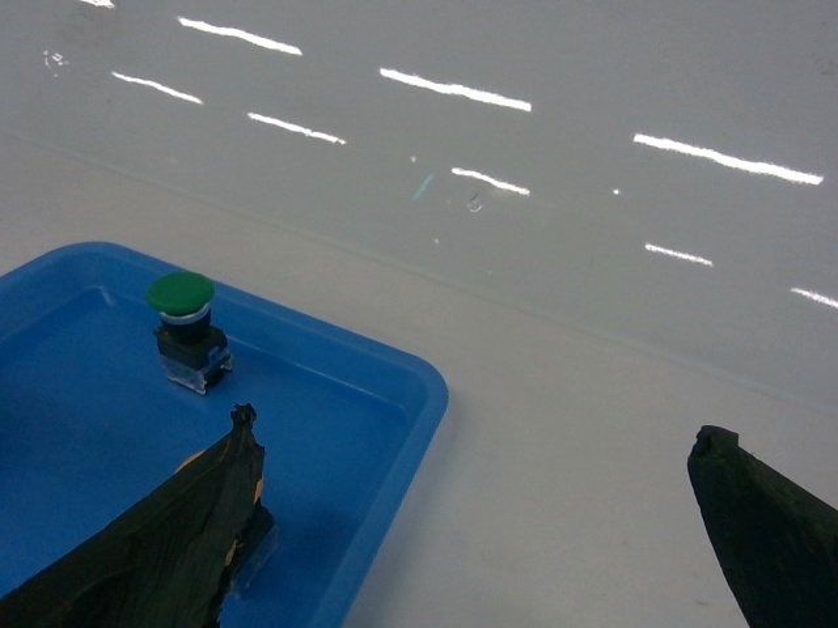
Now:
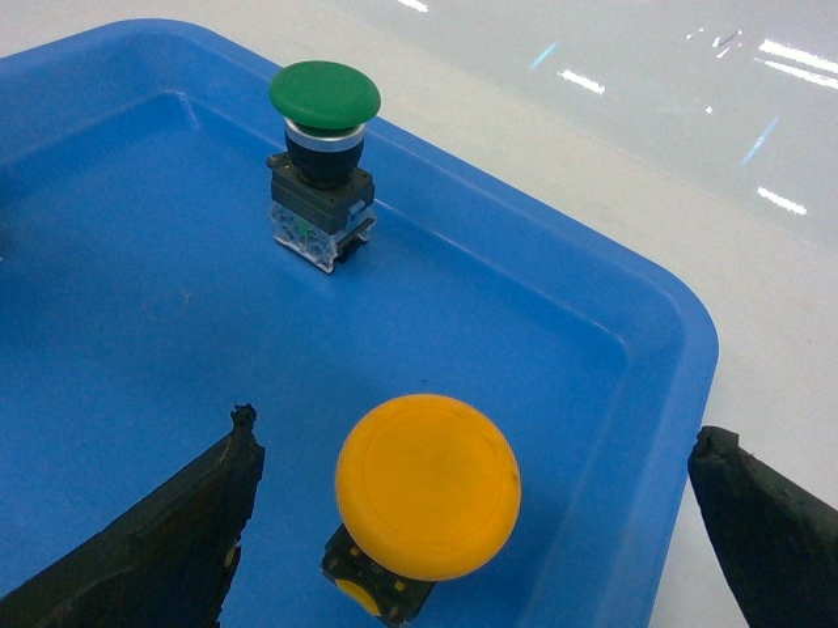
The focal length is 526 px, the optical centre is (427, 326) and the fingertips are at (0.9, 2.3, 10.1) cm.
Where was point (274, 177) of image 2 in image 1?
[158, 341]
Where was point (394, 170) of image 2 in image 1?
[247, 321]
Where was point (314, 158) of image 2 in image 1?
[179, 328]
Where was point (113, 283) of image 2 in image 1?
[54, 422]
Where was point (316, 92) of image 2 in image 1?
[173, 292]
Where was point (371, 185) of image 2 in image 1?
[222, 335]
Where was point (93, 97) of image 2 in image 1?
[40, 299]
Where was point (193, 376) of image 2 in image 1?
[109, 473]
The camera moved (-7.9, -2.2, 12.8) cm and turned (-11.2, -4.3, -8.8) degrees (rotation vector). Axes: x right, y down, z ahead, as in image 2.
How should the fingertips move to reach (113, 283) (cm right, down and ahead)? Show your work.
Match in image 1: (54, 422)
Lens distortion: small
With the camera's turn undone = (54, 422) rotated by (11.2, 4.3, 8.8) degrees = (110, 265)
Shift in y = 265 − 283 = -18 px
Pixels from centre = 265 − 326 = -61 px
Depth = (focal length × move down − pixels from centre × move ahead) ÷ shift = (526 × (-2.2) − (-61) × 12.8) ÷ (-18) = (-1157.2 − (-780.8)) ÷ (-18) = -376.4 ÷ (-18) = 20.9 cm
Right of the camera = (x − centre x) × depth ÷ focal length = (113 − 427) × 20.9 ÷ 526 = -12.5 cm
Down from the camera = (y − centre y) × depth ÷ focal length = (283 − 326) × 20.9 ÷ 526 = -1.7 cm
From the fingertips = (right, down, depth) − fingertips = (-12.5, -1.7, 20.9) − (0.9, 2.3, 10.1) = (-13.4, -4.0, 10.8) cm
Between the fingers? no
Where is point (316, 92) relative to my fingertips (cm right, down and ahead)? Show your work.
Match in image 1: (173, 292)
Lens distortion: small
With the camera's turn undone = (173, 292) rotated by (11.2, 4.3, 8.8) degrees = (227, 153)
Shift in x = 227 − 316 = -89 px
Pixels from centre = 227 − 427 = -200 px
Depth = (focal length × move right − pixels from centre × move ahead) ÷ shift = (526 × (-7.9) − (-200) × 12.8) ÷ (-89) = (-4155.4 − (-2560)) ÷ (-89) = -1595.4 ÷ (-89) = 17.9 cm
Right of the camera = (x − centre x) × depth ÷ focal length = (316 − 427) × 17.9 ÷ 526 = -3.8 cm
Down from the camera = (y − centre y) × depth ÷ focal length = (92 − 326) × 17.9 ÷ 526 = -8.0 cm
From the fingertips = (right, down, depth) − fingertips = (-3.8, -8.0, 17.9) − (0.9, 2.3, 10.1) = (-4.7, -10.3, 7.8) cm
Between the fingers? no
